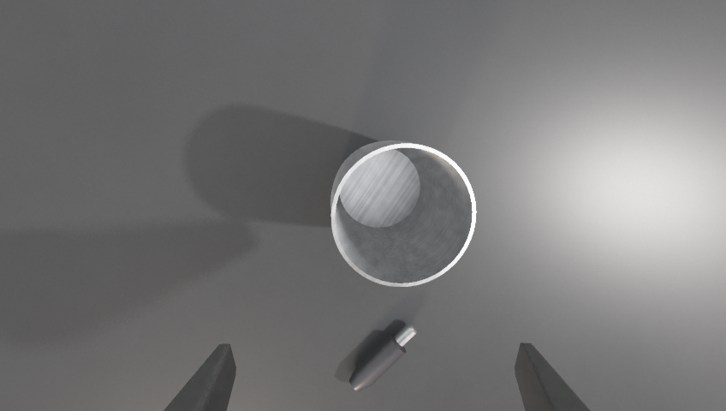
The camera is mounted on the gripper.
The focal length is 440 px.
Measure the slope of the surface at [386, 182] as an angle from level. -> 0 deg
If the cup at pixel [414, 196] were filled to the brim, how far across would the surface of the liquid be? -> 5 centimetres
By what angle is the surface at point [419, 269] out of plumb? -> 0 deg
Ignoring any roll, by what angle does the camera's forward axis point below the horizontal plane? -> 78 deg
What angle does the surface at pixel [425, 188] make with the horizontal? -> 83 deg
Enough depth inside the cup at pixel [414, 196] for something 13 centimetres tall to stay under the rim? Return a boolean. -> False
